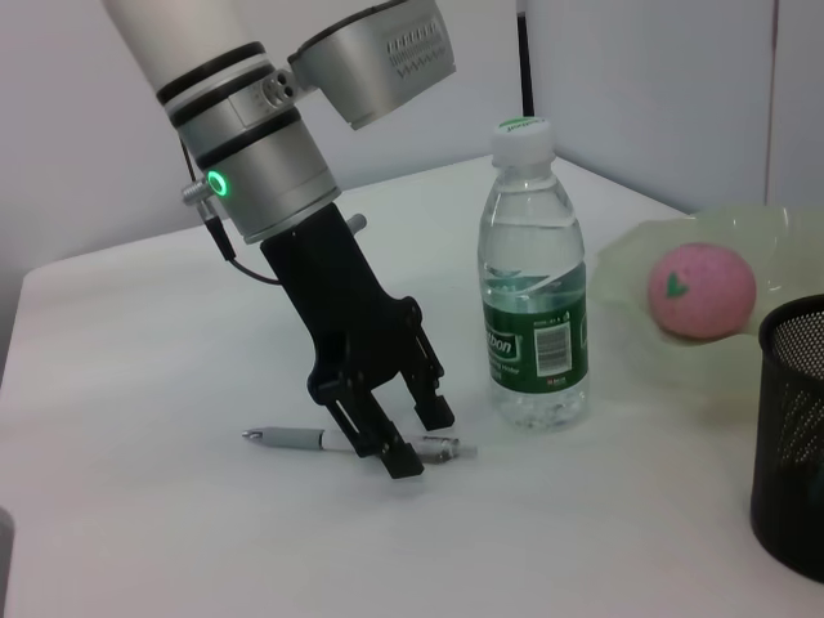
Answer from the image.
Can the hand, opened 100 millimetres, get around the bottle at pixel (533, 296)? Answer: Yep.
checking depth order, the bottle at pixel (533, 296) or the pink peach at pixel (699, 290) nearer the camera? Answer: bottle
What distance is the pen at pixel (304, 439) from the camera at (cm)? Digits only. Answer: 48.0
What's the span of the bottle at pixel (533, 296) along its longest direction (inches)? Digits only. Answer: 7.1
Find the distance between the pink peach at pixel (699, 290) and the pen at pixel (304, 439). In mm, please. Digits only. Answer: 268
